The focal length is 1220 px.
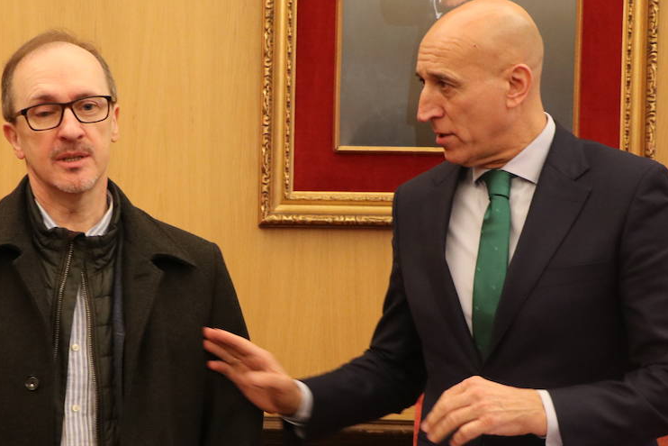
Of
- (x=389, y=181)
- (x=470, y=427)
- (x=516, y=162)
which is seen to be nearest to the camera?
(x=470, y=427)

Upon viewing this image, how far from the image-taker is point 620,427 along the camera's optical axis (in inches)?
74.6

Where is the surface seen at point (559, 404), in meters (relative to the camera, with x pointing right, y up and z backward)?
(0.35, -0.28, -1.89)

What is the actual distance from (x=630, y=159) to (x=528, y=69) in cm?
23

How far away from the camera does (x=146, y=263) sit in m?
2.08

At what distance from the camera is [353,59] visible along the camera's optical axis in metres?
3.00

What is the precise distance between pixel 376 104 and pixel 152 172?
0.58 metres

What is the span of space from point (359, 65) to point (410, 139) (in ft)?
0.71

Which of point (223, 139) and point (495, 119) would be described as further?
point (223, 139)

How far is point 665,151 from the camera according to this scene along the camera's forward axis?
306 centimetres

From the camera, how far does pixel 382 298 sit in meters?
3.03

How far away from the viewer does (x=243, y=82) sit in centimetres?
304

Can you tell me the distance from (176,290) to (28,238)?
0.27 m

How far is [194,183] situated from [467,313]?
1140 millimetres

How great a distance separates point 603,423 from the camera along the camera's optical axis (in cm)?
188

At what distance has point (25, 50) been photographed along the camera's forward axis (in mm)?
2120

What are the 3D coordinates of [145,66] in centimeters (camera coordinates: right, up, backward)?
(-47, 39, -303)

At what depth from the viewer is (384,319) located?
2297 mm

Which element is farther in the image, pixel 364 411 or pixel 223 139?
pixel 223 139

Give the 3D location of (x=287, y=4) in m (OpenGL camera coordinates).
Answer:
(-0.11, 0.53, -2.99)

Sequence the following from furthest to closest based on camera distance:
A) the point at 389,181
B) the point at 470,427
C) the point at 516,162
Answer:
the point at 389,181 > the point at 516,162 > the point at 470,427

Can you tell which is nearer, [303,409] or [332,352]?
[303,409]

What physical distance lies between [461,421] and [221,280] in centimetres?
58
